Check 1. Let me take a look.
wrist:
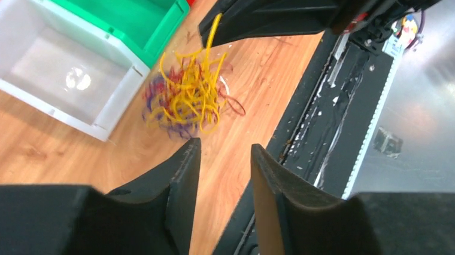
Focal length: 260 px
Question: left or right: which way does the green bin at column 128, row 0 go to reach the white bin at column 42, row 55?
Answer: left

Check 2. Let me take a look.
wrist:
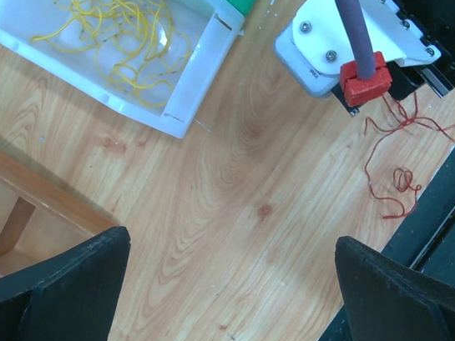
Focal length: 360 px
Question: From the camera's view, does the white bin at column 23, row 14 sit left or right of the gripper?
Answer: left

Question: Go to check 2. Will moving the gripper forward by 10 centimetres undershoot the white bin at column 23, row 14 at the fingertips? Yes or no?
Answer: yes

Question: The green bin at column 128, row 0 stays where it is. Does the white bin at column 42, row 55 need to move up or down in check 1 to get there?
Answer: up

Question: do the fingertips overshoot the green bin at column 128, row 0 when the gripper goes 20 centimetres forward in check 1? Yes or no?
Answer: no

